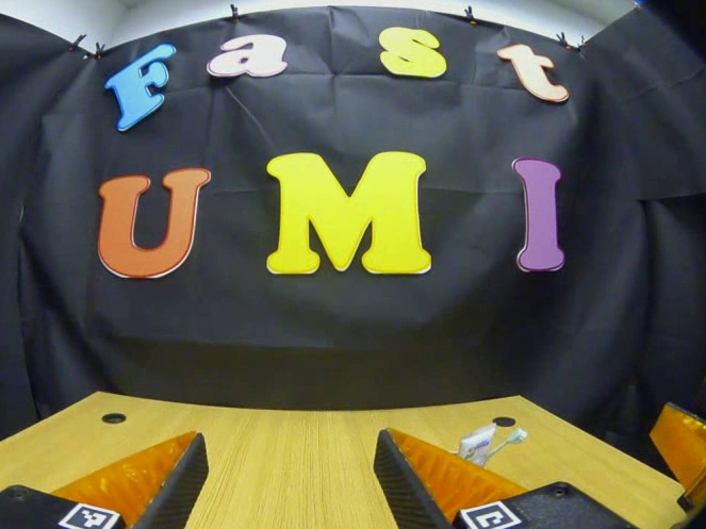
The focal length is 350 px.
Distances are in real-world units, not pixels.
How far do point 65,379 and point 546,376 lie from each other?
103.3 cm

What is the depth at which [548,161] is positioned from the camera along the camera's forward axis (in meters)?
0.595

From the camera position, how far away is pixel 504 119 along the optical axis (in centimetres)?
59.6

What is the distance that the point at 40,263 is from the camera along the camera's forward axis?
0.509 m

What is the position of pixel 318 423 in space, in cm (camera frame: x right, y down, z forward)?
(-4.9, 30.2, 51.4)

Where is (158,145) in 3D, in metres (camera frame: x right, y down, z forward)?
(-0.383, -0.292, 0.578)

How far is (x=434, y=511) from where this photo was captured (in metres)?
0.073

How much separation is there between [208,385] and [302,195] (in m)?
0.424

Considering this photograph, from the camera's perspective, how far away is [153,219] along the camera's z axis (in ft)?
1.858

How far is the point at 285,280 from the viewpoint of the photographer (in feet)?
1.867

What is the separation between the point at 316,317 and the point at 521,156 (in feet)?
1.745

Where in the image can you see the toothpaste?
[475, 437]

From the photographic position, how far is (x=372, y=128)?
0.594 m

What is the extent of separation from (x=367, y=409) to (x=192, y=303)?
1.273 ft

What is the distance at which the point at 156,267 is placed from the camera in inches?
21.80

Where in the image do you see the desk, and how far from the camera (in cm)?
(278, 505), 29.7 cm
